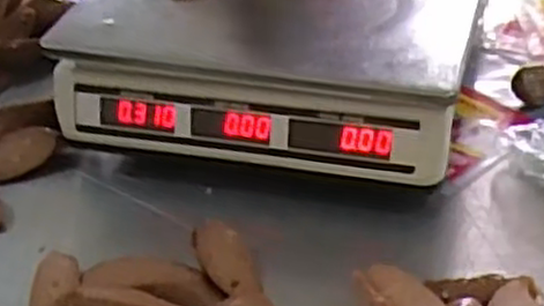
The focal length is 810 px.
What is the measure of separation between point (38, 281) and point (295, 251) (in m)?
0.180

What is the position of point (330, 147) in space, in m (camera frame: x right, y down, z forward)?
(0.045, -0.004, 0.617)

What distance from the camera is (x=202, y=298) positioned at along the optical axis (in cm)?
53.7

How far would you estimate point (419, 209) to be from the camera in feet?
2.093

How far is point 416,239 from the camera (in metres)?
0.607

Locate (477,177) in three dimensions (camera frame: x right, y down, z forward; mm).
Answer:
(164, 19, 646)

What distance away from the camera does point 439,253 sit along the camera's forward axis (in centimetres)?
58.9

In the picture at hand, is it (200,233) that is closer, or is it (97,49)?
(200,233)

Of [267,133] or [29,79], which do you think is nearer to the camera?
[267,133]

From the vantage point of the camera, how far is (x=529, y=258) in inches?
22.15

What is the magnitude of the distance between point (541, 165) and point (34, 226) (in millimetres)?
402

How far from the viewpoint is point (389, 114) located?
23.14 inches

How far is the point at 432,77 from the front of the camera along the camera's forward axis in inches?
22.47

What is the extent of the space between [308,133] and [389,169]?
0.219 ft

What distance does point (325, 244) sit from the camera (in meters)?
0.599

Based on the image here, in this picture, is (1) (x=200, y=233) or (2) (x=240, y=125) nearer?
(1) (x=200, y=233)

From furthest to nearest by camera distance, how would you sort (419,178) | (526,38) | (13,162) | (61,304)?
(526,38) > (13,162) > (419,178) > (61,304)

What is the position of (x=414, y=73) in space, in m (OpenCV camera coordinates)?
(0.100, -0.056, 0.578)

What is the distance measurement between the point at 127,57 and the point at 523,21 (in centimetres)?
41.8

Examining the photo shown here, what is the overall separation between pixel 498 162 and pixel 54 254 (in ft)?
1.149

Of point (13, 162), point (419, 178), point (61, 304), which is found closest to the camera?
point (61, 304)

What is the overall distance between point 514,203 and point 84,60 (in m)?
0.355

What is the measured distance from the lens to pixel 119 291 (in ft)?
1.750
